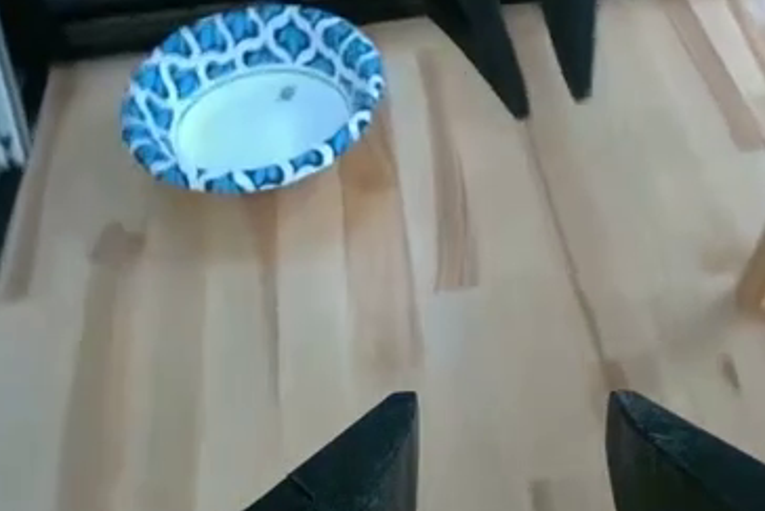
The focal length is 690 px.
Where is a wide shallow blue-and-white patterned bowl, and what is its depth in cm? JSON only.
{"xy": [253, 93], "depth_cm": 55.7}
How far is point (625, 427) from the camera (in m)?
0.097
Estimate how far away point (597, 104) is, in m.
0.529
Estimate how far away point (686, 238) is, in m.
0.455
